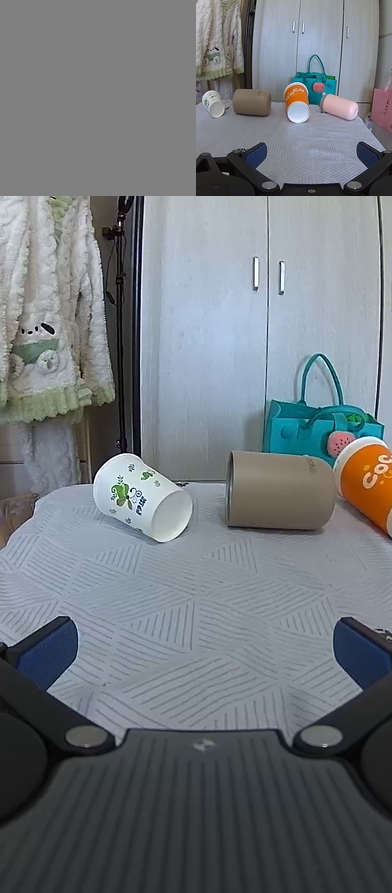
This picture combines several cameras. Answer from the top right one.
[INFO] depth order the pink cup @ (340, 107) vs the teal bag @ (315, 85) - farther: The teal bag.
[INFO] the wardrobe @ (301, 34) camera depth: 104cm.
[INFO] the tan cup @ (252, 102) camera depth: 39cm.
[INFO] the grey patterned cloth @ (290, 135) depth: 32cm.
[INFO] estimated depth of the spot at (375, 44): 106cm.
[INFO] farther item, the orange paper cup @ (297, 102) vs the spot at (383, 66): The spot at (383, 66).
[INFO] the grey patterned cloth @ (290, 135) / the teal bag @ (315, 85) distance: 64cm.
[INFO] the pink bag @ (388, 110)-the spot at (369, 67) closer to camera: The pink bag @ (388, 110).
